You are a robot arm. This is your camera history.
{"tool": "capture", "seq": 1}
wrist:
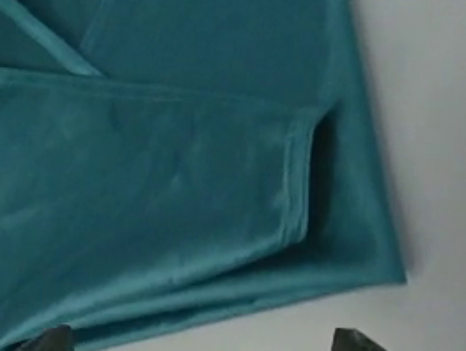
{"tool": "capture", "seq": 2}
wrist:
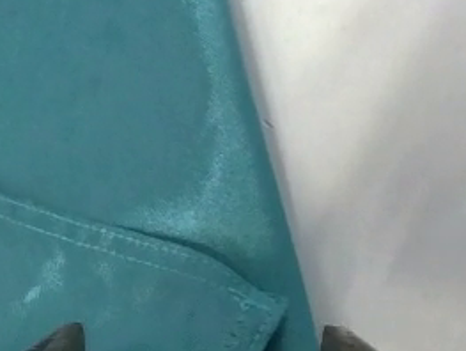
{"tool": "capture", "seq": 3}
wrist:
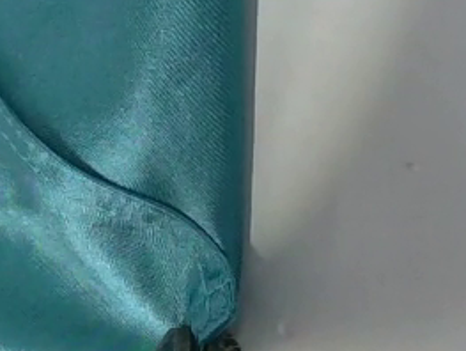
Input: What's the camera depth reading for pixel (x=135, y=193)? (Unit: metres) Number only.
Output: 0.143
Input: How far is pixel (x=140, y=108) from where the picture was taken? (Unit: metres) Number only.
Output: 0.137
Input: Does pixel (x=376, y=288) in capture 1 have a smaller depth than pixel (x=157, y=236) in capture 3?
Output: No.
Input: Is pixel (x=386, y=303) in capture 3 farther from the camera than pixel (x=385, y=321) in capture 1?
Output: No.
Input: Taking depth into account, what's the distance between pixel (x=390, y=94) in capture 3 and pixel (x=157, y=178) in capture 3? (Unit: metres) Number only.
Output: 0.050
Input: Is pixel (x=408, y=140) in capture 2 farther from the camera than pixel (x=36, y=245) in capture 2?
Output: No.
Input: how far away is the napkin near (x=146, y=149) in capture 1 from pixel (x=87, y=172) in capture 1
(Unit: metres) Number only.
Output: 0.033
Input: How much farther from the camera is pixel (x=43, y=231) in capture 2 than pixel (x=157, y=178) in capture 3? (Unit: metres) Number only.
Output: 0.066
